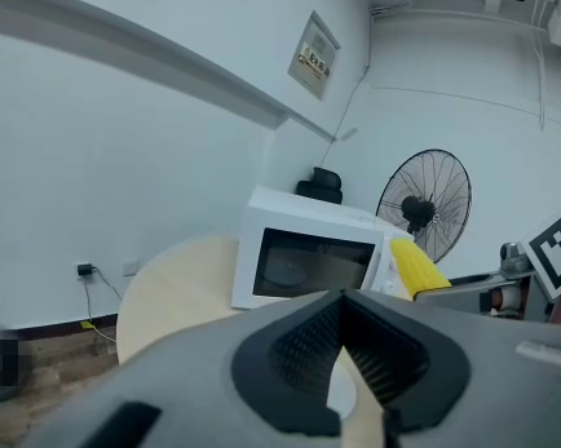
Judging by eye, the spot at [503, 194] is 85.6 cm from the camera.
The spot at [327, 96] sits 139.6 cm from the camera.
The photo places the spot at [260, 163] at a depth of 141.5 cm.
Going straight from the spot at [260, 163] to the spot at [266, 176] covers 10.7 cm.
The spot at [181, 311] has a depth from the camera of 41.9 cm.
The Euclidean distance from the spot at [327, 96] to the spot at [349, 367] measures 174.7 cm.
